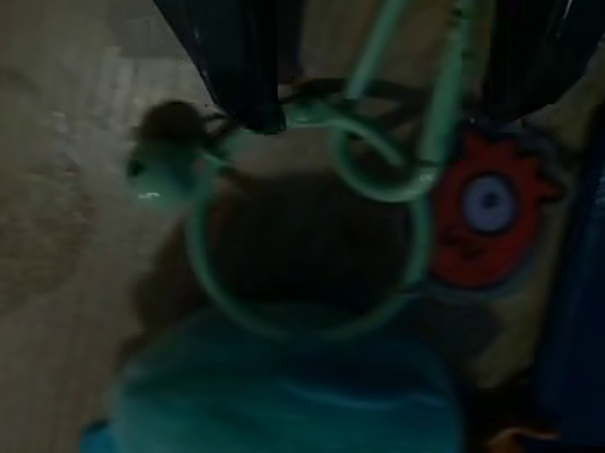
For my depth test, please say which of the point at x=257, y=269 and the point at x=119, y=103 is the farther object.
the point at x=257, y=269
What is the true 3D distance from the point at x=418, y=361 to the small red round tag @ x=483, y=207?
3.1 centimeters
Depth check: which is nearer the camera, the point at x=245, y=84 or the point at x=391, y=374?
the point at x=245, y=84
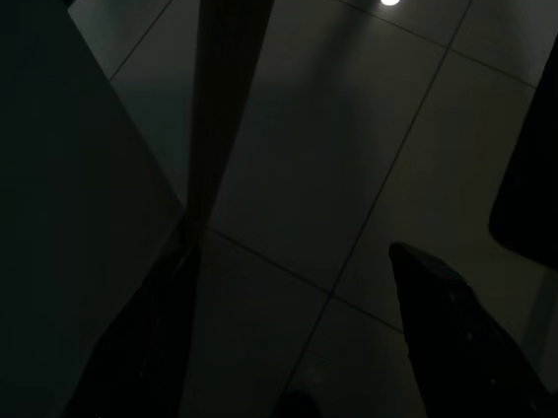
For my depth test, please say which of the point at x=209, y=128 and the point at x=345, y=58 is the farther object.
the point at x=345, y=58
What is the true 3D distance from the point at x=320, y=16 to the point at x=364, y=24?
9.6 centimeters
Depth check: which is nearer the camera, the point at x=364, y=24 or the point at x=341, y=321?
the point at x=341, y=321
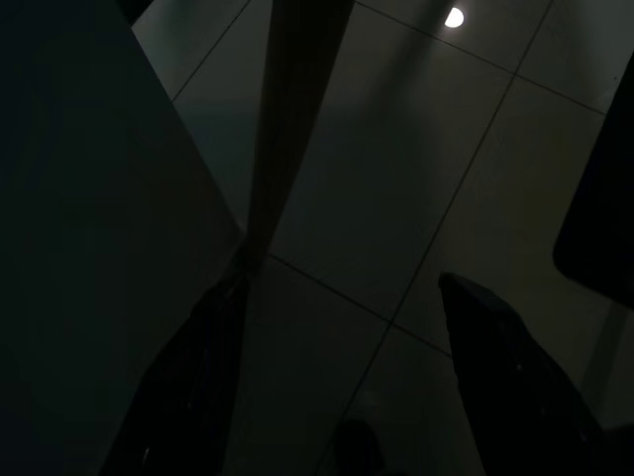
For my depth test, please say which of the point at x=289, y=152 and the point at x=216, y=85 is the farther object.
the point at x=216, y=85
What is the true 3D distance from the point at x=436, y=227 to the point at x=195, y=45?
64.3 centimeters
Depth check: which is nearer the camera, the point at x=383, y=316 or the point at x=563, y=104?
the point at x=383, y=316
